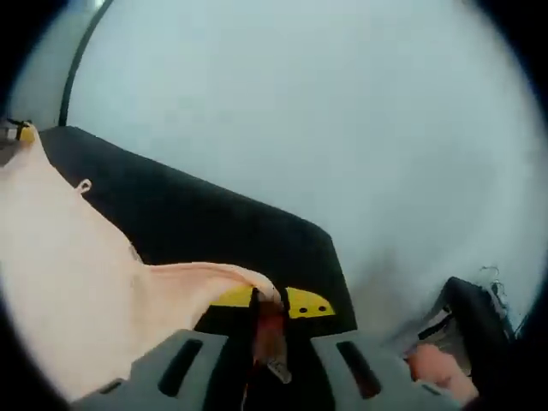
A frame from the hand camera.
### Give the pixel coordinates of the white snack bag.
I don't see the white snack bag anywhere in the frame.

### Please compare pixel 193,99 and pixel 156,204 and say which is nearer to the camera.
Pixel 156,204

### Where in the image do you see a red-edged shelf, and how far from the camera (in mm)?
I can't answer that: there isn't a red-edged shelf in the photo.

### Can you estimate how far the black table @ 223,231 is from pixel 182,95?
About 327 millimeters

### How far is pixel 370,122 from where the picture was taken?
About 302 millimeters

